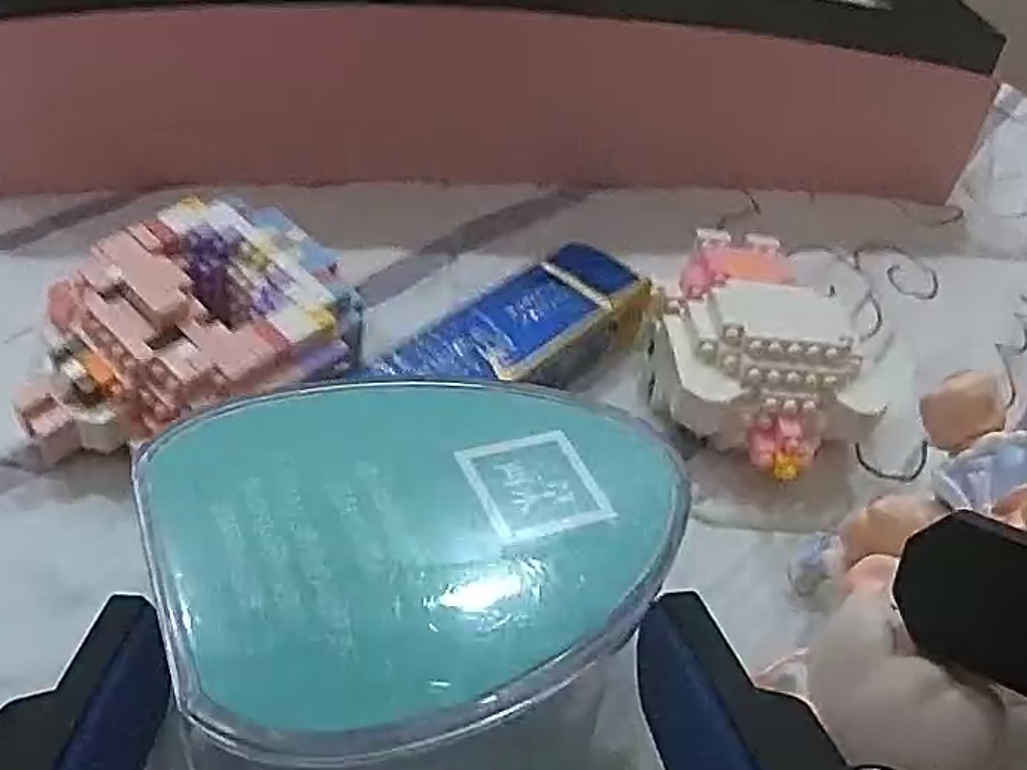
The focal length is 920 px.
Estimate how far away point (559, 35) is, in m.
0.19
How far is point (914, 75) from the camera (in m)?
0.20
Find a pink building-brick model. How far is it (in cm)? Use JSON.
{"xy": [204, 303], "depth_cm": 14.9}
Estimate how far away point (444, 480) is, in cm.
10.9
